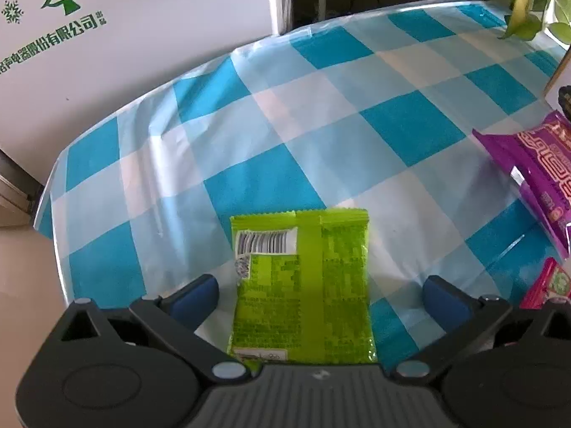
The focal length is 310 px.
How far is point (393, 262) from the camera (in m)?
0.158
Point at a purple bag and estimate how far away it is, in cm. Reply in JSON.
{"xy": [551, 173], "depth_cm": 15.0}
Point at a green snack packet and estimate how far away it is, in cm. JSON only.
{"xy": [302, 285], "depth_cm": 14.0}
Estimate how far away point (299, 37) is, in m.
0.256
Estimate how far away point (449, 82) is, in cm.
23.0
